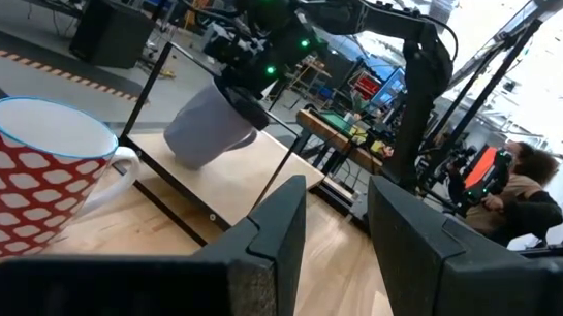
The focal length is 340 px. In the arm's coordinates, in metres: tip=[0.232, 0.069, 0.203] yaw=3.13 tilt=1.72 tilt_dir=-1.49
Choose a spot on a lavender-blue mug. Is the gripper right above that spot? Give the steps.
Lavender-blue mug: pixel (208, 129)
Going straight down, the gripper lands: below the image
Offset right in the image: about -0.100 m
Offset up in the image: about 0.296 m
Image right, in the arm's axes = (cos(yaw), sin(yaw)) = (cos(3.13), sin(3.13)) = (-1.000, 0.012)
Image up, in the arm's axes = (-sin(yaw), cos(yaw)) = (-0.012, -1.000)
Move = offset right * image right + offset up * image up = -0.100 * (-1.000, 0.012) + 0.296 * (-0.012, -1.000) = (0.096, -0.297) m
Target = tip + move = (0.232, 0.069) + (0.096, -0.297) = (0.328, -0.228) m
Distance to move = sqrt(0.096^2 + (-0.297)^2) = 0.312 m
Lined up (within 0.02 m)? 0.312 >= 0.02, so no
